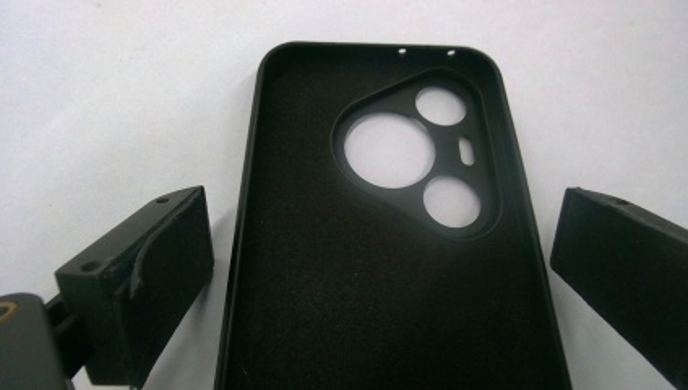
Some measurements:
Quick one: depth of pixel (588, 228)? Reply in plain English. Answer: Roughly 0.08 metres from the viewpoint.
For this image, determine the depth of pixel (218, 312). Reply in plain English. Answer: Its depth is about 0.09 metres.
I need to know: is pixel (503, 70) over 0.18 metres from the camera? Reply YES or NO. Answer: NO
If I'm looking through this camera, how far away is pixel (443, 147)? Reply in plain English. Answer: It's roughly 0.11 metres from the lens.
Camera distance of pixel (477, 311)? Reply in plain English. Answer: Pixel (477, 311) sits about 0.09 metres away.
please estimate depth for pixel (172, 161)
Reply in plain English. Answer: I'd say 0.11 metres.
